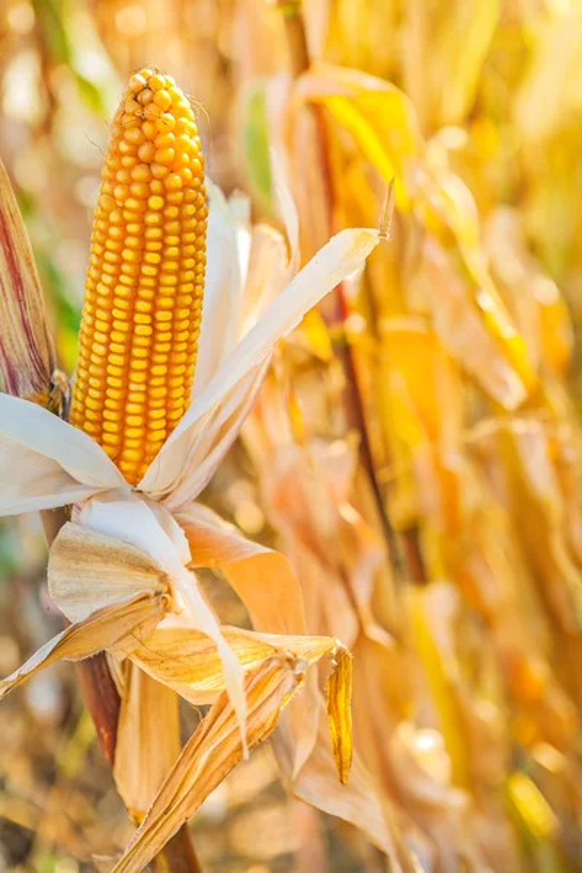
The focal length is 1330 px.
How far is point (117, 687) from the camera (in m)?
0.609
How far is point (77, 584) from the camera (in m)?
0.552
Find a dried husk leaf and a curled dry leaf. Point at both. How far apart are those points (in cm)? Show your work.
Dried husk leaf: at (248, 371), depth ≈ 58.6 cm
Curled dry leaf: at (211, 758), depth ≈ 56.3 cm
Difference in the image plane ≈ 16.6 cm
Depth difference = 58.6 - 56.3 = 2.3 cm
Distance = √(difference in the image plane² + depth difference²) = √(16.6² + 2.3²) = 16.8 cm
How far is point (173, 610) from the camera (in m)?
0.557
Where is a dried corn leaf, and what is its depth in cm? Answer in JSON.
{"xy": [204, 659], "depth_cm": 56.2}
